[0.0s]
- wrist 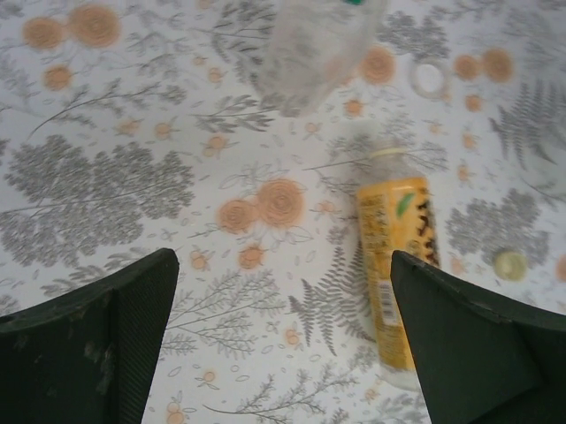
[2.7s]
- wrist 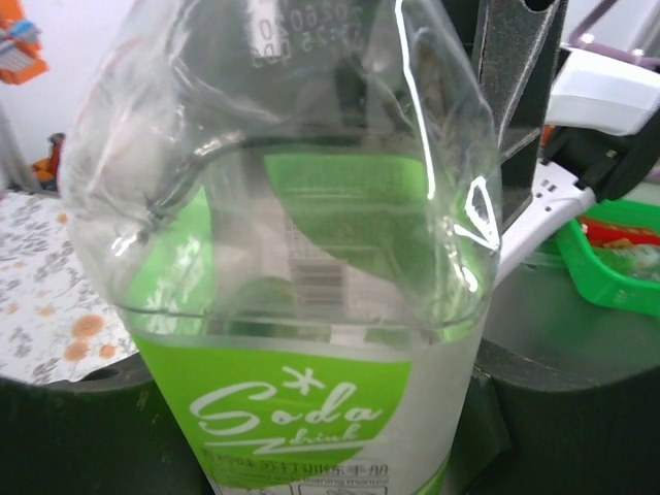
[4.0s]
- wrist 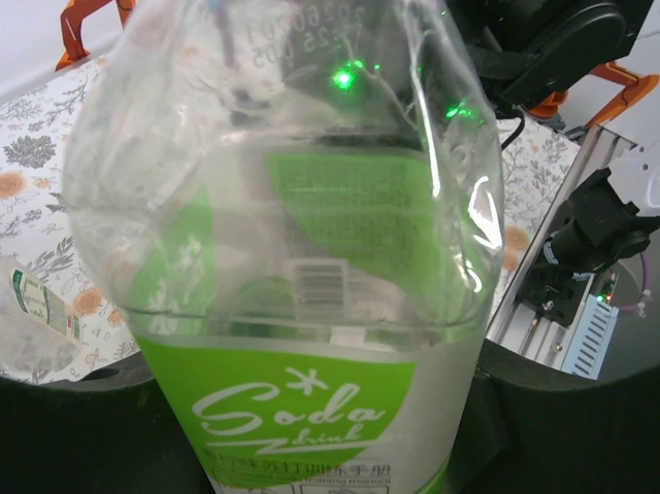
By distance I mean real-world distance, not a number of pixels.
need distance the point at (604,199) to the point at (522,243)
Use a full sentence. The actual distance between the point at (604,199) and the point at (522,243) is close to 0.138 meters.
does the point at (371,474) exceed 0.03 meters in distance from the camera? yep
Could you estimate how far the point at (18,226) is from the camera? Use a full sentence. The point at (18,226) sits 0.471 meters from the camera.
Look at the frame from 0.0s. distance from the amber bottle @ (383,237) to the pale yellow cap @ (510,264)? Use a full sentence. The distance of the amber bottle @ (383,237) from the pale yellow cap @ (510,264) is about 0.183 meters.
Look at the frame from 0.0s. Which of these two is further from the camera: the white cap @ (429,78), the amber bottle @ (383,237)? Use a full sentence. From the camera's viewpoint, the farther of the white cap @ (429,78) and the amber bottle @ (383,237) is the white cap.
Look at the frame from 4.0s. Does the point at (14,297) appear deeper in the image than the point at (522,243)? nope
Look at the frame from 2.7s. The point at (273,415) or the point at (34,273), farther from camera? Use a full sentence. Ranking the point at (273,415) and the point at (34,273) by depth, the farther comes out as the point at (34,273).
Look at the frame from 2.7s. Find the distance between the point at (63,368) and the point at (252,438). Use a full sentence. The real-world distance between the point at (63,368) and the point at (252,438) is approximately 0.570 meters.
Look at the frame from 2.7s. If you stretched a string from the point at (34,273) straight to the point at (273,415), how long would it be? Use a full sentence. Taking depth into account, the point at (34,273) and the point at (273,415) are 0.715 meters apart.
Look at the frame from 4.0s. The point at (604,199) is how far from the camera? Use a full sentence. The distance between the camera and the point at (604,199) comes out to 0.419 meters.
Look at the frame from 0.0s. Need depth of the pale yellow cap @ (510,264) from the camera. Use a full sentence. The camera sees the pale yellow cap @ (510,264) at a depth of 0.366 meters.
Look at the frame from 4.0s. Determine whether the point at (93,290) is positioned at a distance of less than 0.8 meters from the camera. yep
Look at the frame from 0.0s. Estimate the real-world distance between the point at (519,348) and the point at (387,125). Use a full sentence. The distance separating the point at (519,348) and the point at (387,125) is roughly 0.307 meters.
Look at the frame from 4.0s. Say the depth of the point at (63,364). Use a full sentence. The z-distance from the camera to the point at (63,364) is 0.400 meters.
